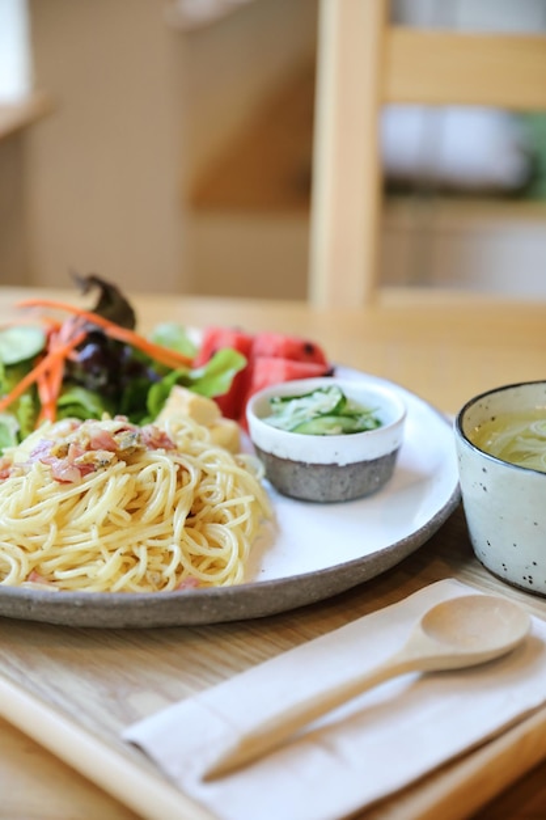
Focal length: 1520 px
**Question:** The wooden spoon and the shredded carrot at (115, 332): which is further from the camera?
**Answer:** The shredded carrot

**Question:** whether the spot at (329, 554) is farther from the viewer than the watermelon slice at (276, 375)
True or false?
**Answer:** False

**Question:** Is the spot at (348, 68) nearer to the camera than the small ceramic bowl at (329, 451), or the other way round?
**Answer:** The small ceramic bowl at (329, 451)

